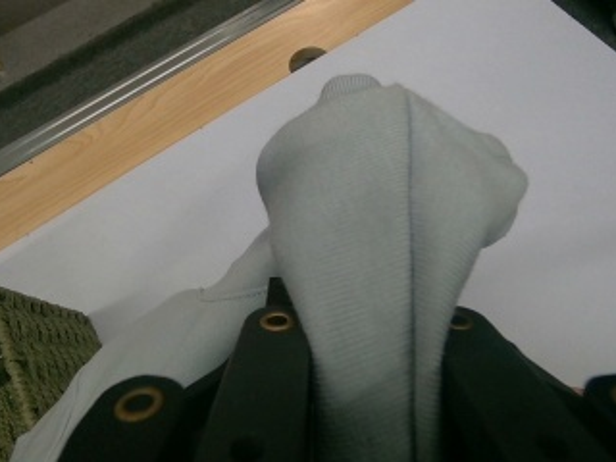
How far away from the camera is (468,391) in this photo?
0.06 meters

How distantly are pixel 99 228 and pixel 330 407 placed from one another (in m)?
0.39

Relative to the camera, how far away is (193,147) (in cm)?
42.1

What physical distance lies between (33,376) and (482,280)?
0.34 m

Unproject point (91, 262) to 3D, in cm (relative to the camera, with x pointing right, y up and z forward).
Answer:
(-20.3, -3.0, 38.5)

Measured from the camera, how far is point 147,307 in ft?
1.21

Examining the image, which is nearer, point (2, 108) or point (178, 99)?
point (178, 99)

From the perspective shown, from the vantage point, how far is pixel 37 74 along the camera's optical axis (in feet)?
4.08

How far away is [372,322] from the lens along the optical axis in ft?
0.24

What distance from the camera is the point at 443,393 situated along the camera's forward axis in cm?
7.0

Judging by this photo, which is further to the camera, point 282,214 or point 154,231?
point 154,231

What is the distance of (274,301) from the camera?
90 millimetres

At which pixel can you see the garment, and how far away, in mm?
(380, 251), 77 mm

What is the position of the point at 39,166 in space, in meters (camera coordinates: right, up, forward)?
(-0.295, 0.071, 0.448)

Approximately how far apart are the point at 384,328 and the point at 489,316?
0.31m

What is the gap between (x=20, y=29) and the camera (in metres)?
1.30

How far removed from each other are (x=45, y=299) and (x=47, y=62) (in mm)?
1193
